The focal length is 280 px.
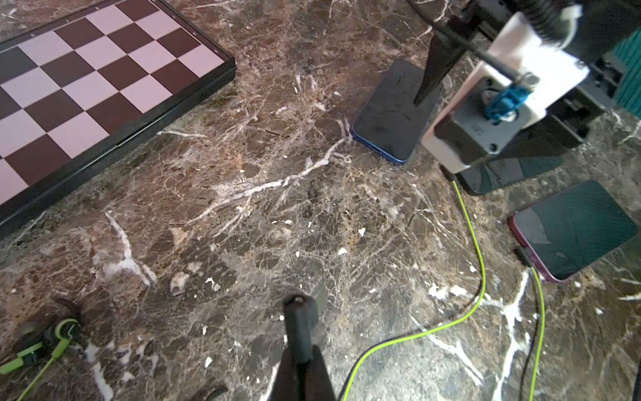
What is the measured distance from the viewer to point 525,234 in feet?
1.000

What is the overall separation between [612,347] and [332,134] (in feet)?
1.060

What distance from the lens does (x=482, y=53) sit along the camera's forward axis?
0.166 meters

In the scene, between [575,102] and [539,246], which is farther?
[539,246]

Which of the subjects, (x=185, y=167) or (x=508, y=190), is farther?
(x=508, y=190)

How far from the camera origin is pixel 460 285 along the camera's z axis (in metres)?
0.271

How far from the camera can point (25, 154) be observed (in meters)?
0.199

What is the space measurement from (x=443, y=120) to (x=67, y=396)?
0.925 feet

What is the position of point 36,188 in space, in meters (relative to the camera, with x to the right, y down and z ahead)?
(-0.207, -0.008, 0.193)

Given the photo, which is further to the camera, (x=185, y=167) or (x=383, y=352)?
(x=185, y=167)

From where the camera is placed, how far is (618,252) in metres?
0.333

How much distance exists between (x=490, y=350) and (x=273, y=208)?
0.219m

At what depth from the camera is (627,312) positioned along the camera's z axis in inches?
11.84

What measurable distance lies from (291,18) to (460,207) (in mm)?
312

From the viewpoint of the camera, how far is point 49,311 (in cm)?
18.7

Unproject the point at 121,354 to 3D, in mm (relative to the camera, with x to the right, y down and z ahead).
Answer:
(-137, 99, 187)

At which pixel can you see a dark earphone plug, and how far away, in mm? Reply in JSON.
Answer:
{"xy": [299, 324], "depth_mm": 77}

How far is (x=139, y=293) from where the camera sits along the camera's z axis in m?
0.205
